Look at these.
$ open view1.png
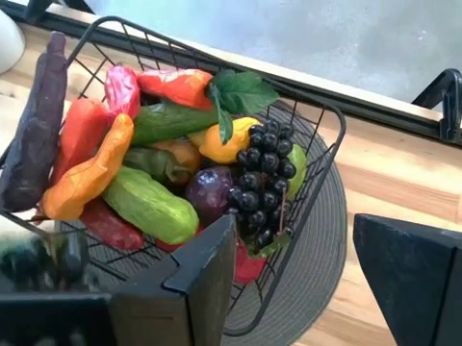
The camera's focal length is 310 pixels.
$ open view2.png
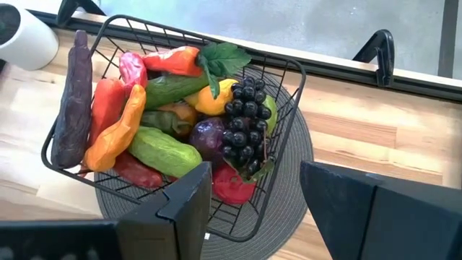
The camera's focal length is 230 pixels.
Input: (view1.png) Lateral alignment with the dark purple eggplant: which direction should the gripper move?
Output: left
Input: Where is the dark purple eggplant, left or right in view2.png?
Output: left
